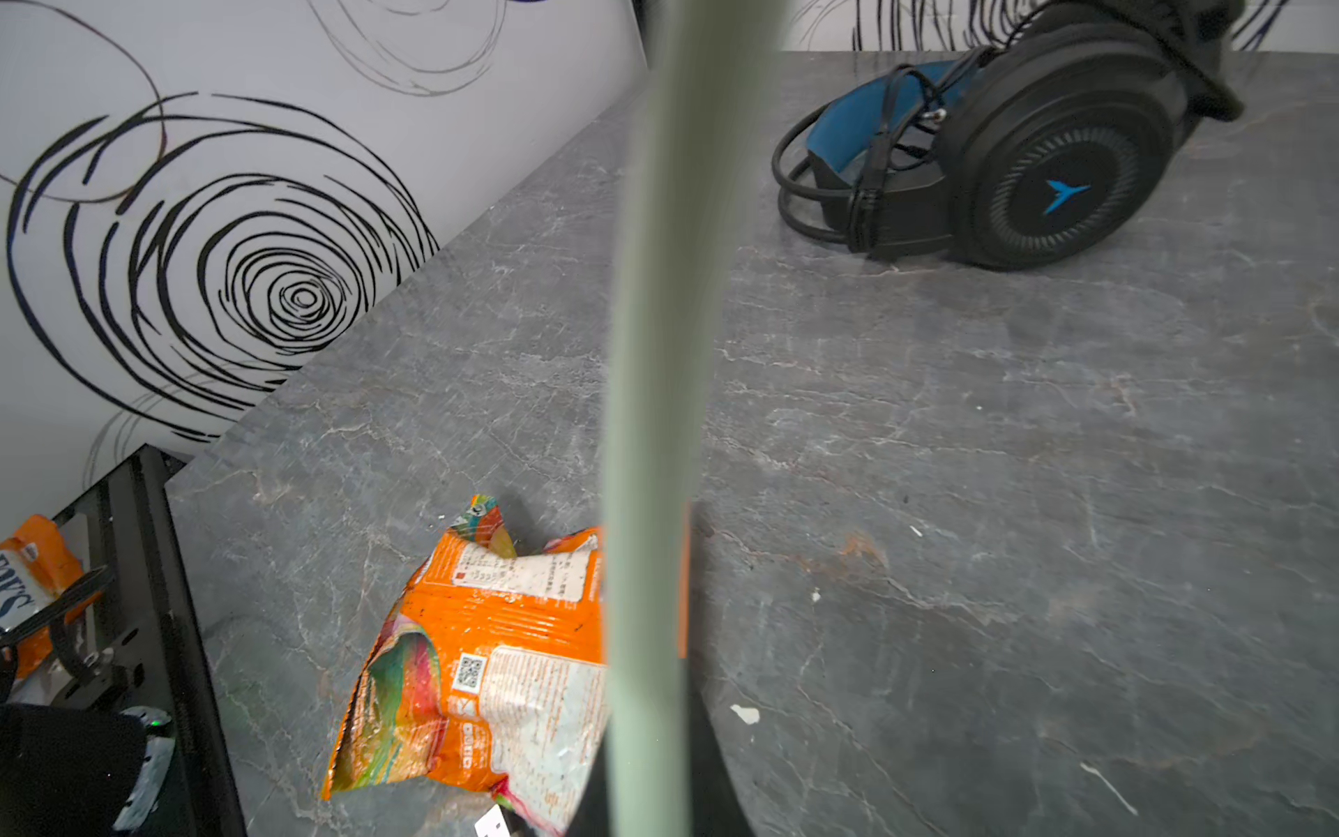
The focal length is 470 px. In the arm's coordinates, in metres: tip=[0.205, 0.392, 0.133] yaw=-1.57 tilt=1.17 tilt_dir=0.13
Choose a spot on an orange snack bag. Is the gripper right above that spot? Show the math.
Orange snack bag: pixel (478, 653)
Where the gripper would land: (740, 750)
Offset right in the picture ≈ -0.091 m
Offset up in the picture ≈ 0.029 m
Picture right, in the arm's axes = (cos(yaw), sin(yaw)) = (cos(-1.57), sin(-1.57)) = (0.001, -1.000)
Picture up, in the arm's axes = (-sin(yaw), cos(yaw)) = (1.000, 0.001)
Move = offset right * picture right + offset up * picture up = -0.091 * (0.001, -1.000) + 0.029 * (1.000, 0.001) = (0.029, 0.091) m
New position = tip + move = (0.205, 0.392) + (0.029, 0.091) = (0.234, 0.483) m
Distance to move = sqrt(0.029^2 + 0.091^2) = 0.096 m
Lined up (within 0.02 m)? 0.096 >= 0.02, so no
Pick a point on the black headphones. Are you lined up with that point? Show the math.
Black headphones: pixel (1015, 166)
Where the gripper would land: (740, 750)
Offset right in the picture ≈ 0.168 m
Offset up in the picture ≈ 0.203 m
Picture right, in the arm's axes = (cos(yaw), sin(yaw)) = (cos(-1.57), sin(-1.57)) = (0.001, -1.000)
Picture up, in the arm's axes = (-sin(yaw), cos(yaw)) = (1.000, 0.001)
Move = offset right * picture right + offset up * picture up = 0.168 * (0.001, -1.000) + 0.203 * (1.000, 0.001) = (0.203, -0.168) m
New position = tip + move = (0.205, 0.392) + (0.203, -0.168) = (0.408, 0.224) m
Distance to move = sqrt(0.203^2 + (-0.168)^2) = 0.264 m
Lined up (within 0.02 m)? 0.264 >= 0.02, so no
